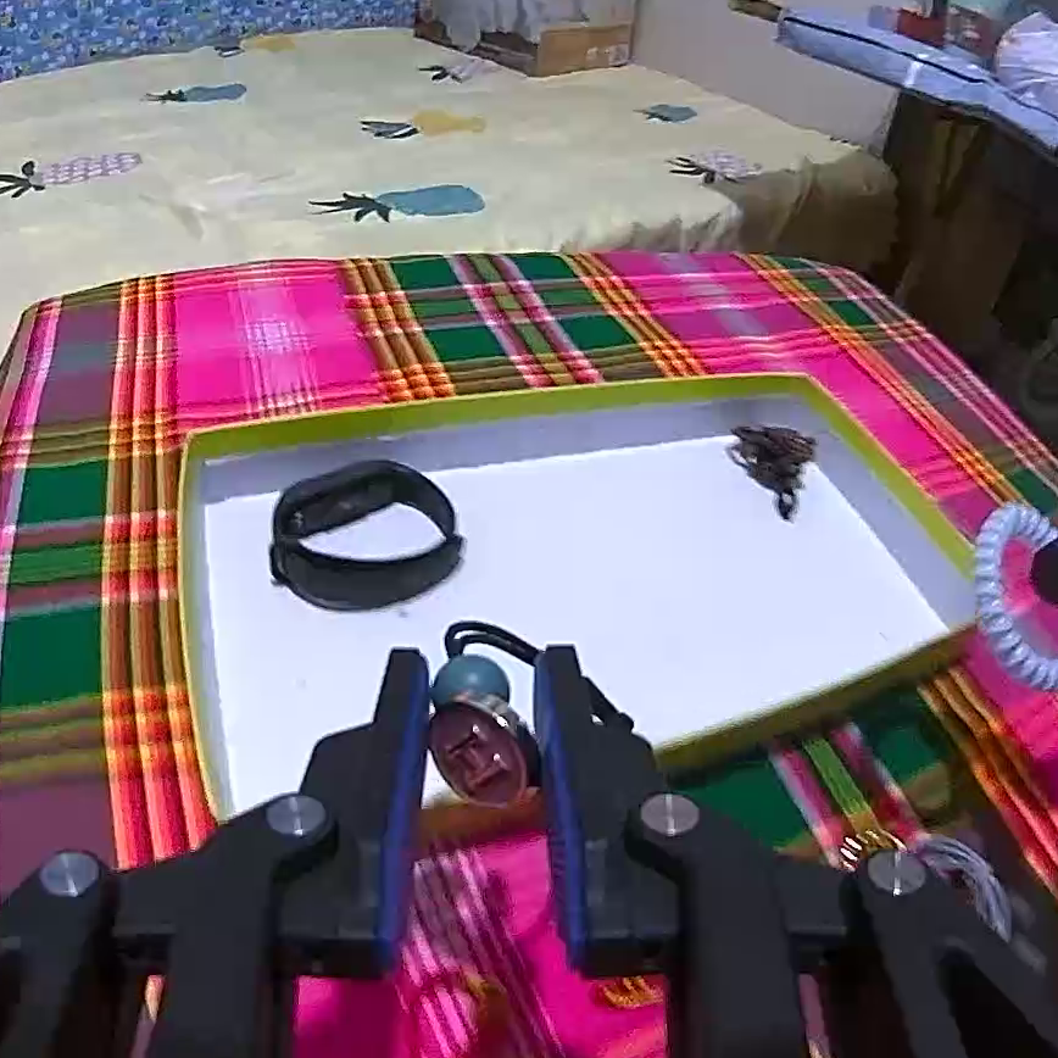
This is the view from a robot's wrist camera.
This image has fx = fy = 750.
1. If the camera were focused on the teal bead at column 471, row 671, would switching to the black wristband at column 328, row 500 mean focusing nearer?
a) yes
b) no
b
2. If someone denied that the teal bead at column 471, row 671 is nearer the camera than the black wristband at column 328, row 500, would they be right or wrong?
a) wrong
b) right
a
